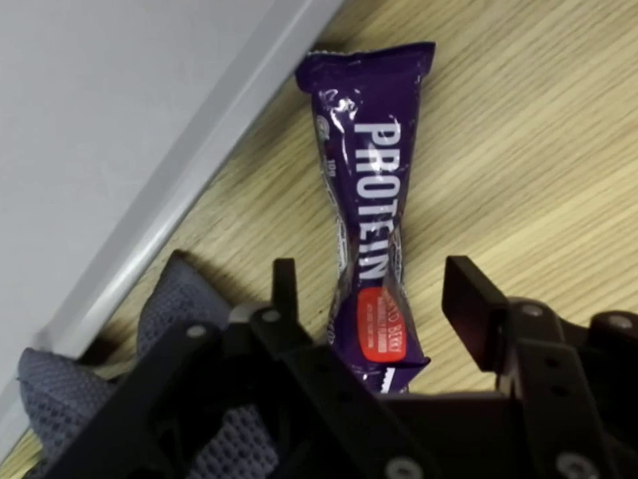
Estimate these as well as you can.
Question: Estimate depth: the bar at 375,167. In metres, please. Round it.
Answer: The depth is 0.17 metres.

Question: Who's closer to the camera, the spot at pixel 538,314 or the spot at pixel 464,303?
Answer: The spot at pixel 538,314 is in front.

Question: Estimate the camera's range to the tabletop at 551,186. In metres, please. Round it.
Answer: The depth is 0.21 metres.

